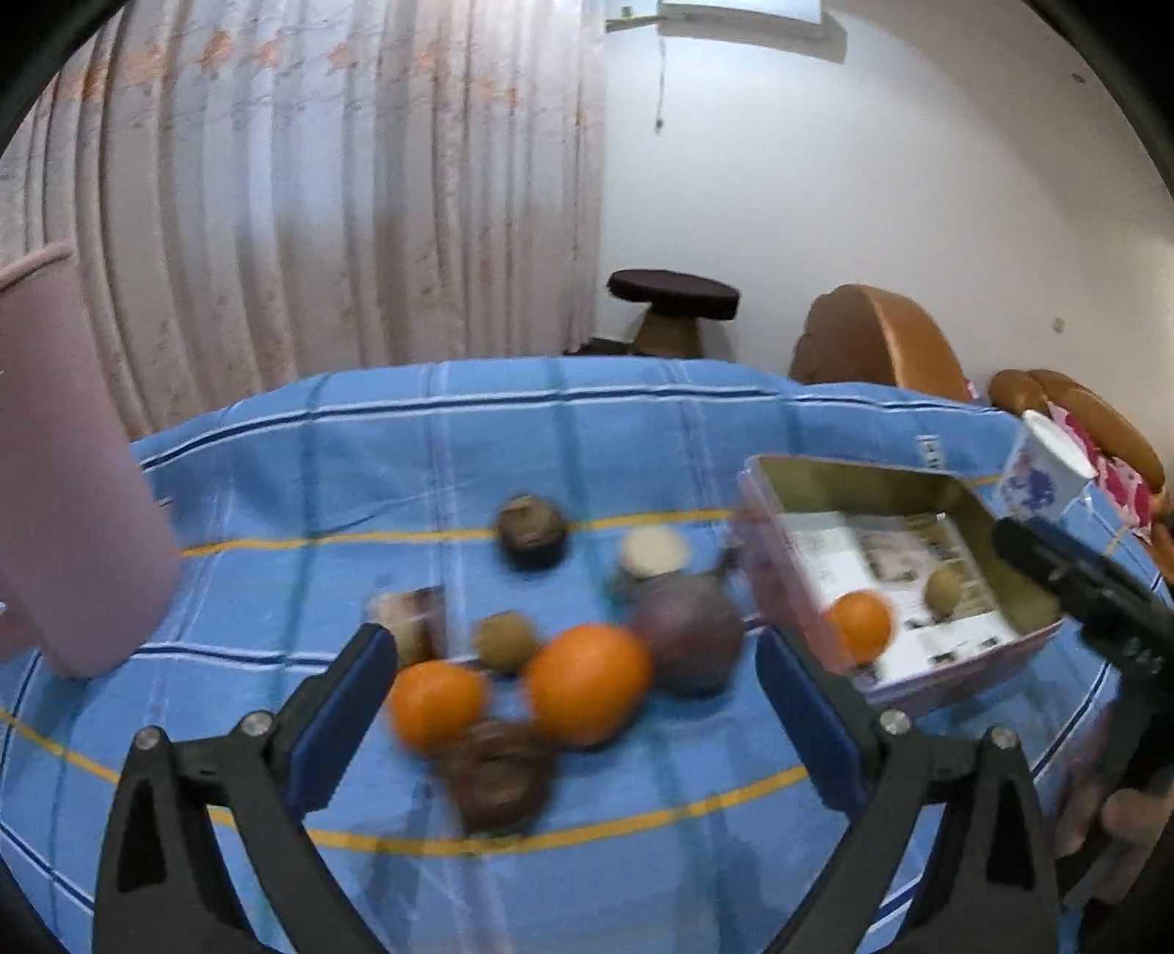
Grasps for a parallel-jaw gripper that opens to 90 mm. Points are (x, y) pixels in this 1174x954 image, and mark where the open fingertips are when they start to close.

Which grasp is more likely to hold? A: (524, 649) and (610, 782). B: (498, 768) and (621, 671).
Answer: A

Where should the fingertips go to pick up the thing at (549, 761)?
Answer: [[550, 619], [626, 800]]

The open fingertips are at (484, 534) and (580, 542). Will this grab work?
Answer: Yes

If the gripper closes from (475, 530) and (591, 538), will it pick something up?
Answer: Yes

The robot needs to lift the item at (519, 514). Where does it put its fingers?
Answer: [[475, 539], [588, 537]]

